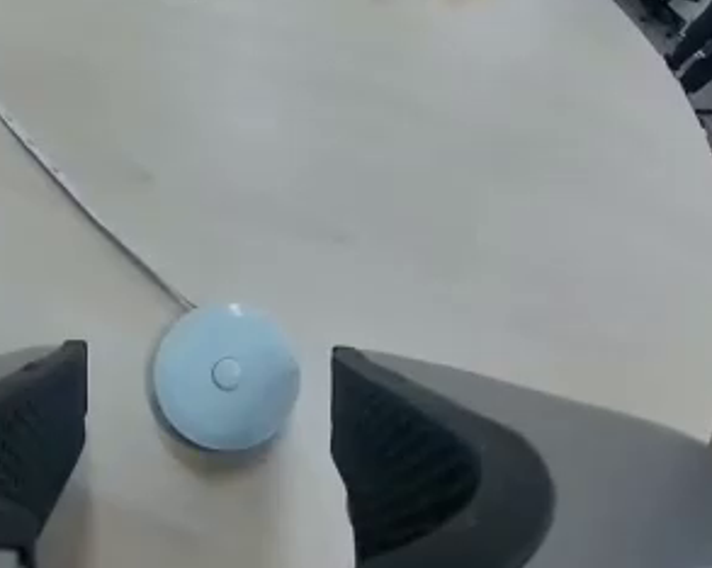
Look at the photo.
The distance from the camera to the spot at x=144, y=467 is 12.0 centimeters.
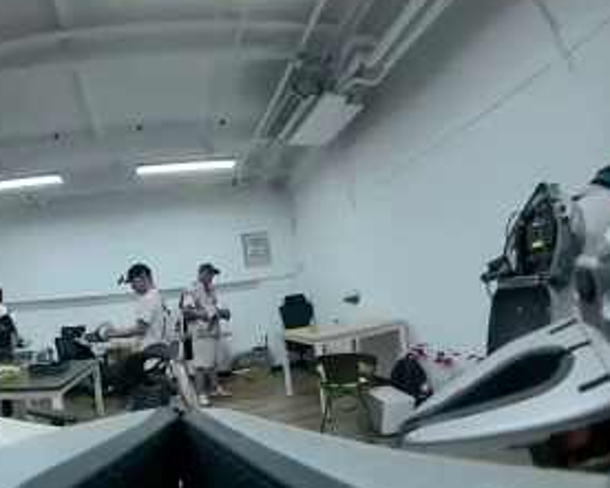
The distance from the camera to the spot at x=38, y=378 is 163.1 centimeters.
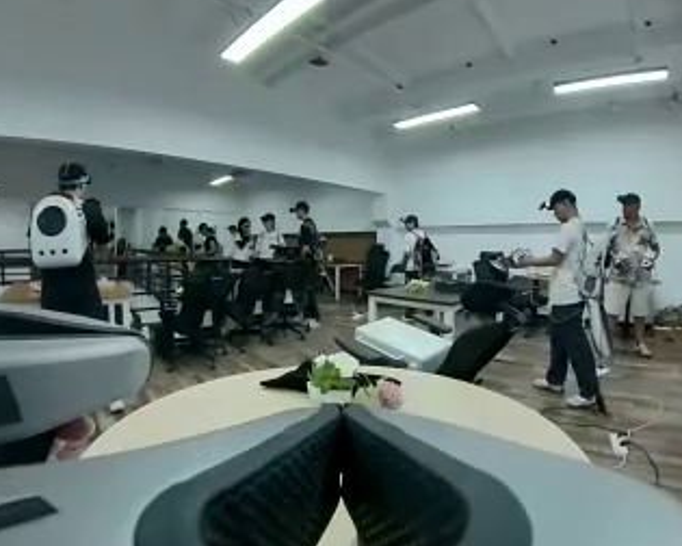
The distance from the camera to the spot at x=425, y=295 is 253.8 centimeters.
